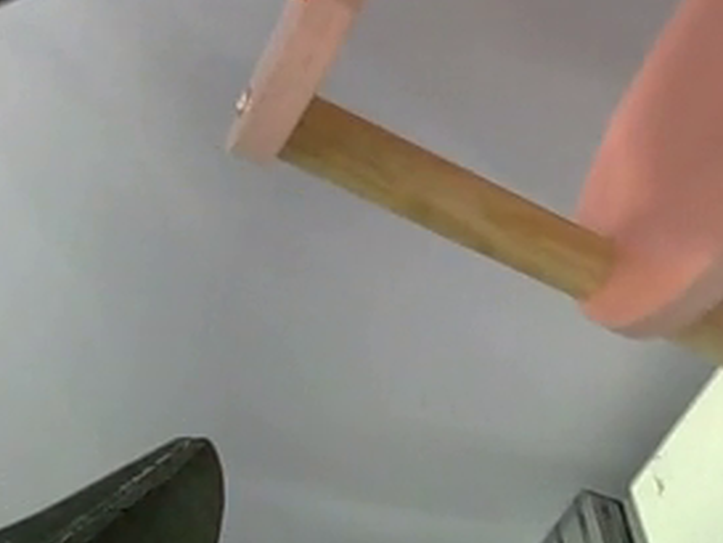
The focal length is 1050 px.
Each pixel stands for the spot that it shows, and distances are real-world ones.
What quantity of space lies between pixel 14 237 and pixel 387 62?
267 mm

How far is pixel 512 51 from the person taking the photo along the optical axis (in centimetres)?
63.6

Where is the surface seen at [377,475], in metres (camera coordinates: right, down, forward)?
(0.013, 0.154, 0.787)

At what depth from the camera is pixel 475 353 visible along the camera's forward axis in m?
0.736

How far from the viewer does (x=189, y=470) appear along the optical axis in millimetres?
140

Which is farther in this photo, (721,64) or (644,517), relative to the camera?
(644,517)

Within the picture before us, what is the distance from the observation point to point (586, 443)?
2.528 ft

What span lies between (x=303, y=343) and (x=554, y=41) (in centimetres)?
26.7

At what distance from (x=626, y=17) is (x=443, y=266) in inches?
7.91

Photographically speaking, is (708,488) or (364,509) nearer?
(708,488)

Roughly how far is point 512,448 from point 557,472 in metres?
0.043

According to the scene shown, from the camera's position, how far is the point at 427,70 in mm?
643

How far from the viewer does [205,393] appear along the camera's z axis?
29.75 inches

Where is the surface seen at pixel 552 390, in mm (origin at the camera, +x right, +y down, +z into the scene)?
(139, 87, 749)

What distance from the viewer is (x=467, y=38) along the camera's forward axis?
2.079 feet

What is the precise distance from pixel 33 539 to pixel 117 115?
58.3 cm

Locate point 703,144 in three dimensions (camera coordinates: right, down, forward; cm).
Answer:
(13.9, -5.2, 41.2)

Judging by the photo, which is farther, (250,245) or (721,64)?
(250,245)

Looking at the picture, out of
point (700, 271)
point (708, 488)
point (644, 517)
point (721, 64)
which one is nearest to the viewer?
point (700, 271)

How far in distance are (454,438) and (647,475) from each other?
145 millimetres

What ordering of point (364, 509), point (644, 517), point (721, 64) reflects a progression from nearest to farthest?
1. point (721, 64)
2. point (644, 517)
3. point (364, 509)

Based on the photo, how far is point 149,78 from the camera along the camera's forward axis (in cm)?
65.4

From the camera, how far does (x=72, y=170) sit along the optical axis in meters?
0.684
